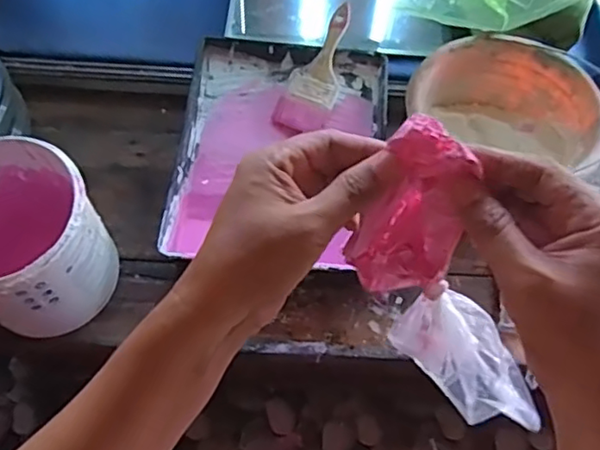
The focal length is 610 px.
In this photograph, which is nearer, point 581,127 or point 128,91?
point 581,127

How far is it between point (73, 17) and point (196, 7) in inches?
8.05

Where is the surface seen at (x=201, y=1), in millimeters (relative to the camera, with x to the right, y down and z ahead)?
(-171, -387, 1058)

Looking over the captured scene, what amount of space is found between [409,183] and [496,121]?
60.3 cm

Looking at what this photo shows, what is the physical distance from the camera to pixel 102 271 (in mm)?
767

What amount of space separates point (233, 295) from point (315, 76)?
2.058 feet

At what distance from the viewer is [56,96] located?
0.915m

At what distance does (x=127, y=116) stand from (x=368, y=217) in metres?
0.680

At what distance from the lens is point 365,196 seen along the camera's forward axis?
33.1 centimetres

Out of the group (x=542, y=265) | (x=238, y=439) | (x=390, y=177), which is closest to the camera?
(x=542, y=265)

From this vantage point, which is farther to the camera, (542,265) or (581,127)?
(581,127)

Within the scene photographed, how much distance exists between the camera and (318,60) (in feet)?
2.906

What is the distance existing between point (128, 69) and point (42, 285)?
418 mm

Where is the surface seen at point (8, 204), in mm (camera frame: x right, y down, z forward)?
(-367, -25, 761)

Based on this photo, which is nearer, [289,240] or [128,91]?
[289,240]

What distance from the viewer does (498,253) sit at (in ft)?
1.017

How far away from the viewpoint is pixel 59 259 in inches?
25.51

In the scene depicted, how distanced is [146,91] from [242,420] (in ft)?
2.783

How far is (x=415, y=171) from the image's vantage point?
0.338 meters

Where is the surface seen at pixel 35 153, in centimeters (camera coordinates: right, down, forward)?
(-31.8, -8.6, 72.9)

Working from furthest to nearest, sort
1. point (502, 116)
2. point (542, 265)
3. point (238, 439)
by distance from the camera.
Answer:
1. point (238, 439)
2. point (502, 116)
3. point (542, 265)

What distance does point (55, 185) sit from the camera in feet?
2.562

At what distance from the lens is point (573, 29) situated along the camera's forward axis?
954 mm
